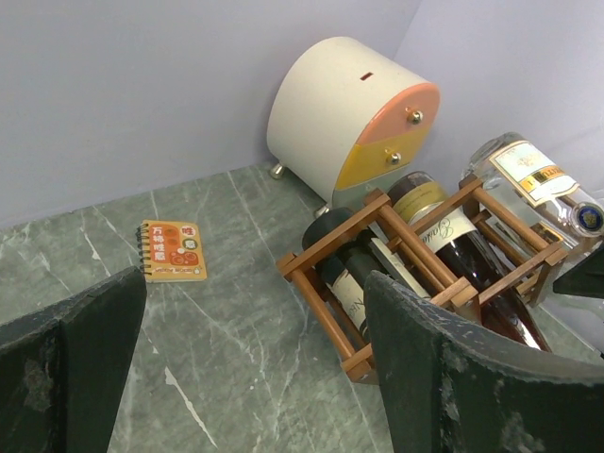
Query: On a mirror-reversed display of this view, which side of the dark bottle seen at [452, 238] would the orange notebook show up on, left or right?
Result: Right.
Query: To pass between the dark bottle seen at [452, 238] and the orange notebook without going around either, which side of the orange notebook should the fingers skim past, right or left?
Result: Right.
Query: Would the centre of the photo get closer to the wine rack seen at [458, 297] if the wine rack seen at [458, 297] were nudged slightly leftward?
Result: Yes.
